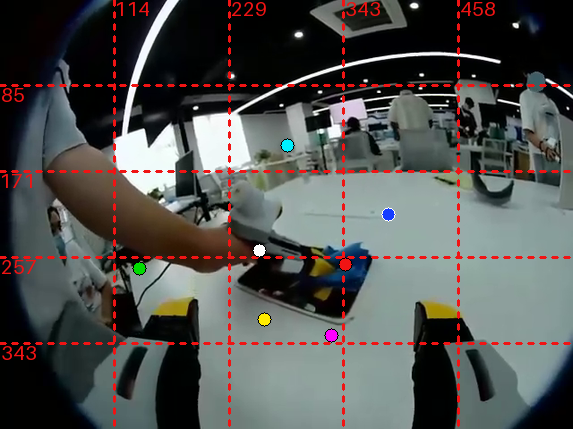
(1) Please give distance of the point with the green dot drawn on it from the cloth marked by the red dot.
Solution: around 69.8 cm
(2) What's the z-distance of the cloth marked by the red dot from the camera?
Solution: around 30.3 cm
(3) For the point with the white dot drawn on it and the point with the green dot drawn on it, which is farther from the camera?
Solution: the point with the green dot drawn on it
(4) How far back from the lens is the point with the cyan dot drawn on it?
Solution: around 635.8 cm
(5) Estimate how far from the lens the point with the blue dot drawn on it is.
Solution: around 48.5 cm
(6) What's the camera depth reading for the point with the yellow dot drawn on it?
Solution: around 25.5 cm
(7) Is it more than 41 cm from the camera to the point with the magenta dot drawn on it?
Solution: no
